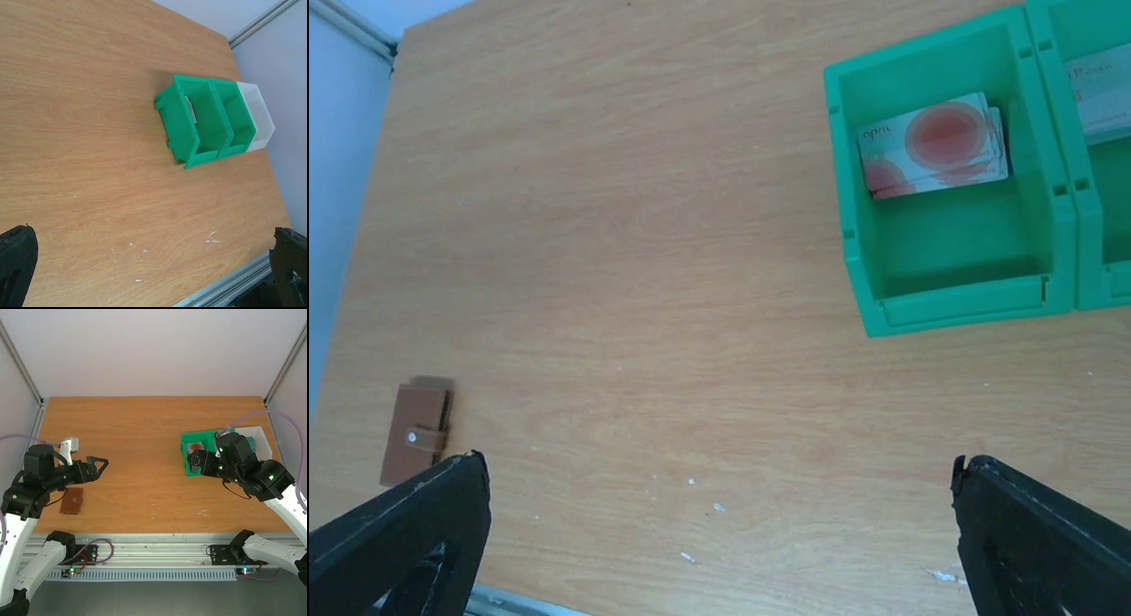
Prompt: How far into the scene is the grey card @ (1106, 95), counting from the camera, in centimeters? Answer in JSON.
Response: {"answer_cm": 32}

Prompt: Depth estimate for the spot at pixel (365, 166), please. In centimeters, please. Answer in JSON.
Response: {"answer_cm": 76}

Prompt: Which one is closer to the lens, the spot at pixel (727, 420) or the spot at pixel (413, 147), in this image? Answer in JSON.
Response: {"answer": "spot at pixel (727, 420)"}

